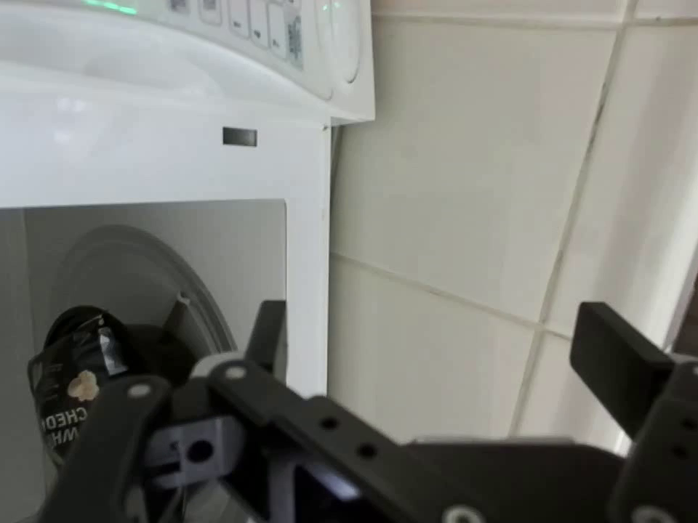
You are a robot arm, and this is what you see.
the spot at pixel (x=684, y=214) z distance from camera: 24.5 cm
the spot at pixel (x=600, y=89) range from camera: 25.8 cm
nearer of the spot at pixel (x=128, y=189) and the spot at pixel (x=359, y=44): the spot at pixel (x=128, y=189)
proximity winner the spot at pixel (x=270, y=489) vs the spot at pixel (x=441, y=390): the spot at pixel (x=270, y=489)
